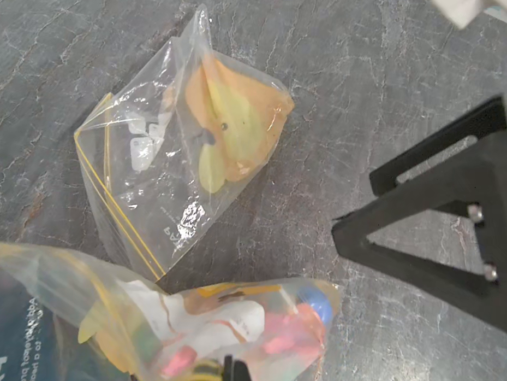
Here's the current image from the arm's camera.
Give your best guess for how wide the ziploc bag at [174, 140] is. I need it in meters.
About 0.197 m, judging by the image.
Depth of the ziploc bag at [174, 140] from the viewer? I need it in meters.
0.347 m, roughly.
